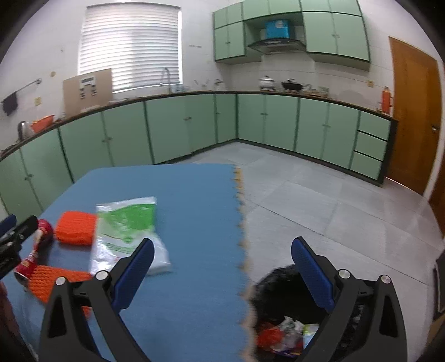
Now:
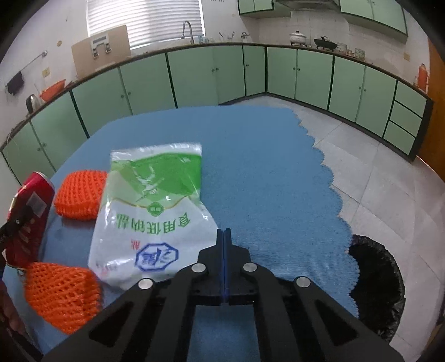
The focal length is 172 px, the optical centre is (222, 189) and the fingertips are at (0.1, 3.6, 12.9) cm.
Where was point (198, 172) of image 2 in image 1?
[153, 216]
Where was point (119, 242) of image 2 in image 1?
[107, 258]
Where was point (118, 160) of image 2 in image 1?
[102, 211]
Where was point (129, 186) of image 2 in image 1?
[111, 226]
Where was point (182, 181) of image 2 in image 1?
[143, 222]
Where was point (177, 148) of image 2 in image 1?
[140, 201]
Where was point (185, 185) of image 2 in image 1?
[145, 225]
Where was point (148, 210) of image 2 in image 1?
[123, 240]
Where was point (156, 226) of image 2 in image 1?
[126, 248]
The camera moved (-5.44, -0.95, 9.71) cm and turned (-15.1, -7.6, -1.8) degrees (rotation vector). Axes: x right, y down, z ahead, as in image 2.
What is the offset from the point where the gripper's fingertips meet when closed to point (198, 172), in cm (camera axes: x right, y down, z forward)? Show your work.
Match in image 1: (153, 216)
Lens distortion: too large to triangulate
Estimated depth ≈ 17.8 cm
Right of the camera = (x − centre x) × depth / focal length = (198 − 222) × 17.8 / 172 = -2.5 cm
Down from the camera = (y − centre y) × depth / focal length = (172 − 189) × 17.8 / 172 = -1.8 cm
From the fingertips = (right, down, depth) − fingertips = (-2.5, -1.8, 17.8) − (0.1, 3.6, 12.9) = (-2.6, -5.4, 4.9) cm
Would closing now pinch that exact spot? no
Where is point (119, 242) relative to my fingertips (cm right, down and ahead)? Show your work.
Match in image 1: (107, 258)
Lens distortion: too large to triangulate
Estimated depth ≈ 11.4 cm
Right of the camera ≈ -8.3 cm
Down from the camera ≈ 4.2 cm
From the fingertips = (right, down, depth) − fingertips = (-8.3, 4.2, 11.4) − (0.1, 3.6, 12.9) = (-8.4, 0.6, -1.5) cm
Would closing now pinch that exact spot? no
